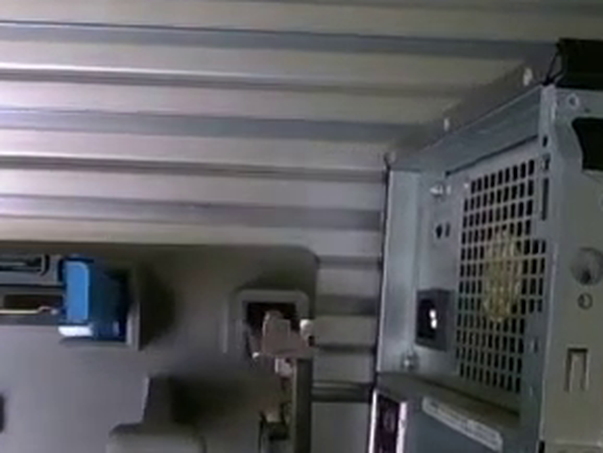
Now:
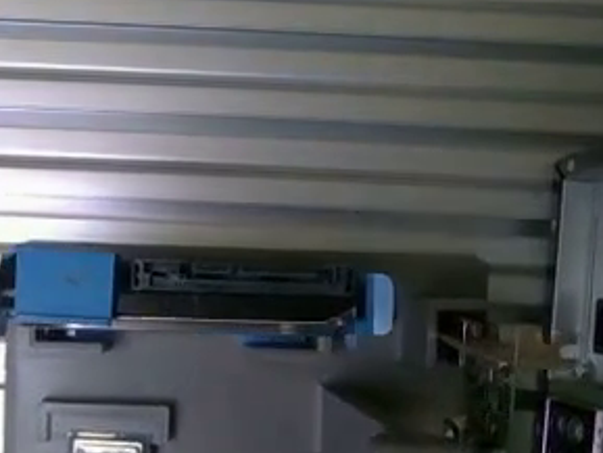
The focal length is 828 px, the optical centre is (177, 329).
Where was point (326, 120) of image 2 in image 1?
[153, 113]
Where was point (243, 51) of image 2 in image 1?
[69, 44]
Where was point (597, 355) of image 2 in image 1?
[419, 347]
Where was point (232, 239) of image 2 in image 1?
[60, 232]
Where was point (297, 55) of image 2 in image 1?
[123, 48]
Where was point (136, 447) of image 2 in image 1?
out of view
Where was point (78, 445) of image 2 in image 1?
out of view
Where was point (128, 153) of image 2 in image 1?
out of view
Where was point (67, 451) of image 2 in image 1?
out of view
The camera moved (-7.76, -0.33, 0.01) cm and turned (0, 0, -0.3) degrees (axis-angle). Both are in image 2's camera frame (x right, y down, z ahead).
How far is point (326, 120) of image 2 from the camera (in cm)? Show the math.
In image 1: (153, 113)
Lens distortion: small
Corrected for the turn = (153, 113) rotated by (0, 0, 0.3) degrees = (154, 113)
Shift in x = 154 - 326 = -172 px
Pixels from centre = 154 - 177 = -23 px
Depth = (focal length × move right - pixels from centre × move ahead) / shift = (828 × (-7.76) - (-23) × 0.01) / (-172) = (-6425.28 - (-0.23)) / (-172) = -6425.05 / (-172) = 37.4 cm
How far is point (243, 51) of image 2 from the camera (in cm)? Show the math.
In image 1: (69, 44)
Lens distortion: small
Corrected for the turn = (69, 44) rotated by (0, 0, 0.3) degrees = (70, 43)
Shift in x = 70 - 243 = -173 px
Pixels from centre = 70 - 177 = -107 px
Depth = (focal length × move right - pixels from centre × move ahead) / shift = (828 × (-7.76) - (-107) × 0.01) / (-173) = (-6425.28 - (-1.07)) / (-173) = -6424.21 / (-173) = 37.1 cm
